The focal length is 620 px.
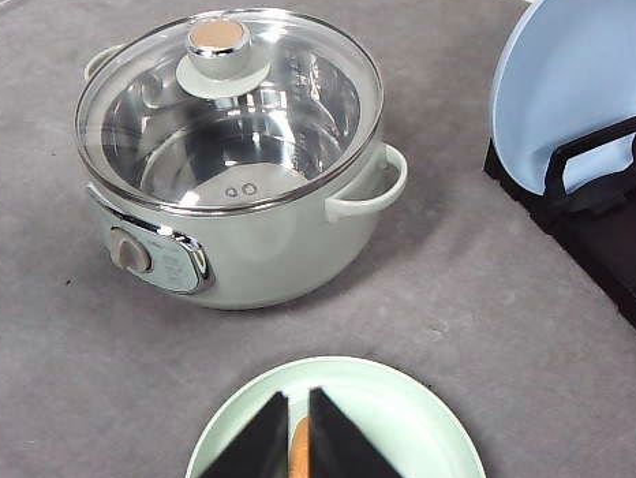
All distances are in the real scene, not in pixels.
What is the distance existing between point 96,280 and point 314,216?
0.23 meters

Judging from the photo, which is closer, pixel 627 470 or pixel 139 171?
pixel 627 470

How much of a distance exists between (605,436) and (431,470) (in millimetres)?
128

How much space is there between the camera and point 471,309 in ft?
1.68

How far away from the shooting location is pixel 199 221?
41.8 cm

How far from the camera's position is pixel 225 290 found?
1.532ft

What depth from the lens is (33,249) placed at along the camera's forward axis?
572 mm

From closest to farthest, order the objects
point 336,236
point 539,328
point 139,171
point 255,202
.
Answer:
point 255,202 < point 336,236 < point 539,328 < point 139,171

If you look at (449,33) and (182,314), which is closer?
(182,314)

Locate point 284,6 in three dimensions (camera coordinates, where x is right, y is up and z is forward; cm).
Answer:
(-4.4, 30.1, 81.5)

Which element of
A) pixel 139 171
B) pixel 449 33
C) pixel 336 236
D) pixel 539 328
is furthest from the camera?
pixel 449 33

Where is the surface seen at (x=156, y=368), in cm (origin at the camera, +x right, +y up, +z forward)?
(-13.0, -10.4, 48.8)

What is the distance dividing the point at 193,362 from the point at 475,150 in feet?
1.14

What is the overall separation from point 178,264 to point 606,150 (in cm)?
39.0

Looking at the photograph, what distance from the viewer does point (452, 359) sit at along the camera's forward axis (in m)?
0.48

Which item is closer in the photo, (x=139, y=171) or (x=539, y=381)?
(x=539, y=381)

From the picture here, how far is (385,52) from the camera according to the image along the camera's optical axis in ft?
2.43

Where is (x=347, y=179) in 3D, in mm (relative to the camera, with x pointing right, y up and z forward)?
(21, 42, 442)

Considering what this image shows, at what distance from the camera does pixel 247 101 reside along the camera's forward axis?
57.1 cm

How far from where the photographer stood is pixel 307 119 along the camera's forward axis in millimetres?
563

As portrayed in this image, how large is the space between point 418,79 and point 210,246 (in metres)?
0.38

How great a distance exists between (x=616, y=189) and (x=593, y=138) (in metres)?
0.06

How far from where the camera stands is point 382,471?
9.0cm
